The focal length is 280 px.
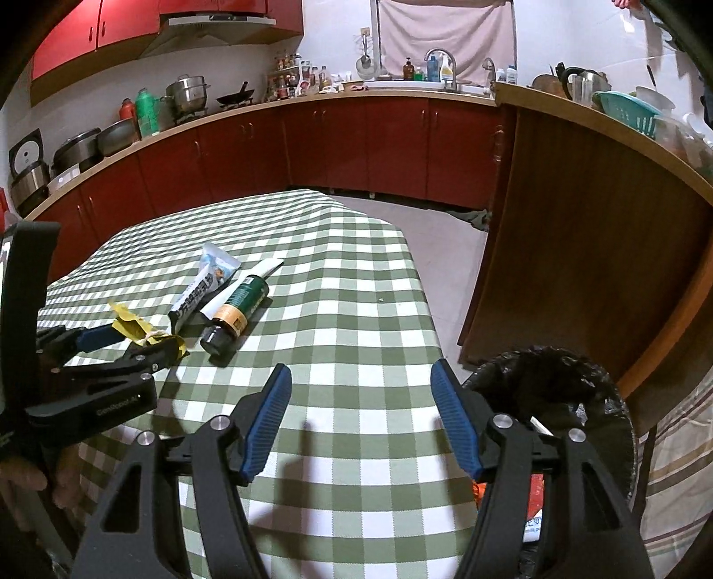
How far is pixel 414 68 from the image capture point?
1473mm

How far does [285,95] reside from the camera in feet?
5.44

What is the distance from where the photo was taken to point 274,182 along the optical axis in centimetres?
177.8

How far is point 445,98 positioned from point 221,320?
1584 millimetres

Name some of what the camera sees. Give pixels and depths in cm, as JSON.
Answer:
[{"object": "crumpled yellow wrapper", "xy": [133, 328], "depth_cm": 17.1}, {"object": "dark bottle", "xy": [236, 311], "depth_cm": 18.1}, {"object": "black bag", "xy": [557, 388], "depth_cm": 22.9}, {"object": "white printed pouch", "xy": [209, 280], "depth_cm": 20.8}, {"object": "cluttered counter", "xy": [313, 102], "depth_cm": 143.4}]

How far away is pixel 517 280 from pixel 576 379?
0.38 metres

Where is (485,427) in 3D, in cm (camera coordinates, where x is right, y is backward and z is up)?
(3.9, -7.2, -4.0)

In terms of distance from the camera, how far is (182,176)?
1.11m

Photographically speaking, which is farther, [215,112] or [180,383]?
[215,112]

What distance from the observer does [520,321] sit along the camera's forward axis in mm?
607

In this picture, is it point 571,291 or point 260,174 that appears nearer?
point 571,291

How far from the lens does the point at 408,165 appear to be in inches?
59.96

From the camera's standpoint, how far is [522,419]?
24.9cm

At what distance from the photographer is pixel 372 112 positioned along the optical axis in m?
1.37

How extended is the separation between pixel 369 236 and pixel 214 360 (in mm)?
192

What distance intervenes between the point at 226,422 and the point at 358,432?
0.08 metres

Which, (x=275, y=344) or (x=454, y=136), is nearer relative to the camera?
(x=275, y=344)

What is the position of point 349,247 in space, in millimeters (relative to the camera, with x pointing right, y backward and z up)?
(-10, -265, 53)
